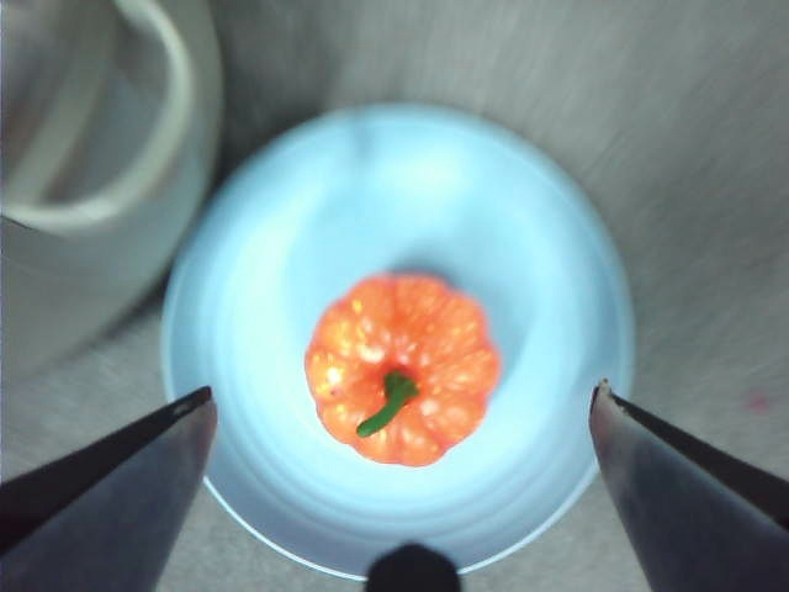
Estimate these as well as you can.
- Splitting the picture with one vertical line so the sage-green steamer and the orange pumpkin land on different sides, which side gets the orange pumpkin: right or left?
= right
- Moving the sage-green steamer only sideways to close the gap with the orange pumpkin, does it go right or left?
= right
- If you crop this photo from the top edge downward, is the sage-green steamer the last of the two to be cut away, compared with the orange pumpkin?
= no
